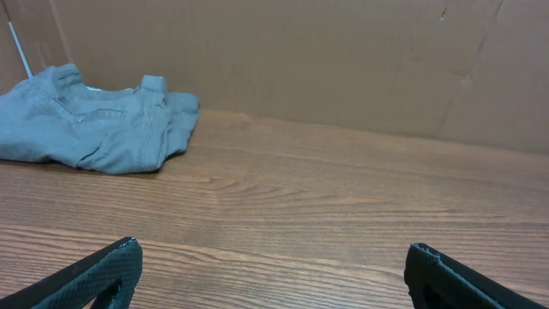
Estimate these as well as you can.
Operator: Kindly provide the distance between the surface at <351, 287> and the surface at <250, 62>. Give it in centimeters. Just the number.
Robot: 44.5
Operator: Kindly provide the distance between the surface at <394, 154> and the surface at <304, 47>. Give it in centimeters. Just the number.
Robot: 27.2
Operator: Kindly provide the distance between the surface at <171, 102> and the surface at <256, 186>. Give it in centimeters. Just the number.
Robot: 27.8
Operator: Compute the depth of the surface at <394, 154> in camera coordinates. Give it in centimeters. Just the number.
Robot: 54.0
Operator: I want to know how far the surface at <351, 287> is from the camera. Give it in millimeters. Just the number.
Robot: 279
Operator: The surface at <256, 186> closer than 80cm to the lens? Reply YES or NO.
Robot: YES.
